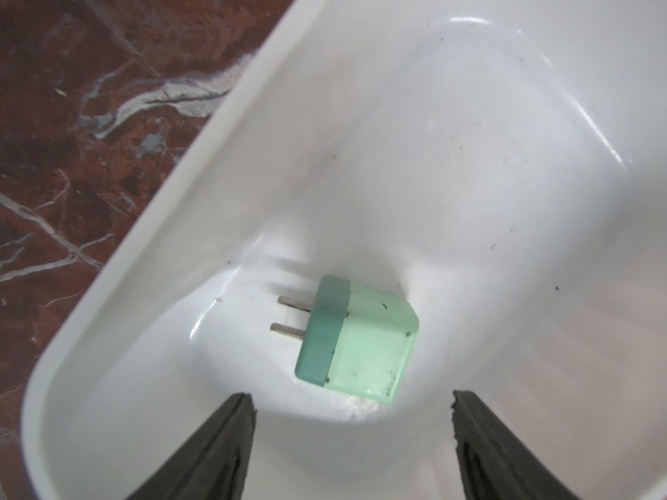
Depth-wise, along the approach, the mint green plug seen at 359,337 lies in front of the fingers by 1 in.
